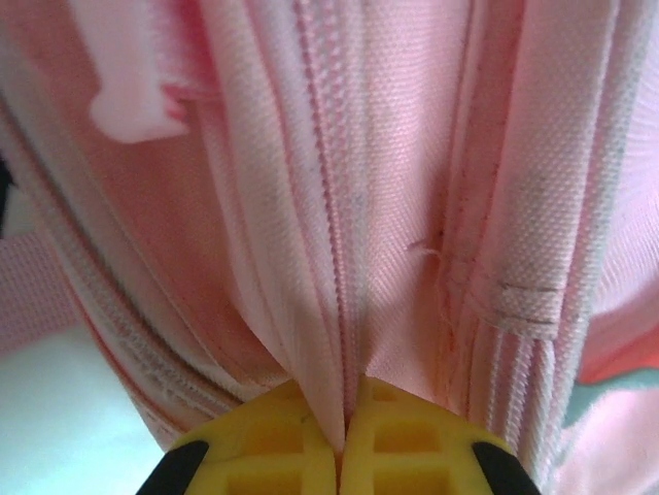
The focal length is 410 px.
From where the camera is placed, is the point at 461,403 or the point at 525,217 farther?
the point at 461,403

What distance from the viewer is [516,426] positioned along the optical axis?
0.279 ft

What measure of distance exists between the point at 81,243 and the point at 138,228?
12 mm

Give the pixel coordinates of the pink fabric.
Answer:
(340, 310)

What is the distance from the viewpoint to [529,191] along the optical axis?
69 millimetres

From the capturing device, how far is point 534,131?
6.7cm

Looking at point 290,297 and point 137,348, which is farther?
point 137,348

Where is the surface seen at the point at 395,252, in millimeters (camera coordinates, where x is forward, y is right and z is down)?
(85, 14, 0)

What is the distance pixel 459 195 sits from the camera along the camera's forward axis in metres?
0.084

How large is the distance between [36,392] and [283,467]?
74 mm

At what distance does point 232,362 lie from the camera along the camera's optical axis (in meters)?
0.097

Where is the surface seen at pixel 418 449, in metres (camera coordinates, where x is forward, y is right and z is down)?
(0.068, 0.015, 0.033)

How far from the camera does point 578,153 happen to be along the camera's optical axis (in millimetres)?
65

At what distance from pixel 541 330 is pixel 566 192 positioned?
0.026m

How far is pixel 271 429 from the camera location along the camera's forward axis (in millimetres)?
70

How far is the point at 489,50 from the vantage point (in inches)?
2.82

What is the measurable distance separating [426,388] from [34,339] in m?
0.097
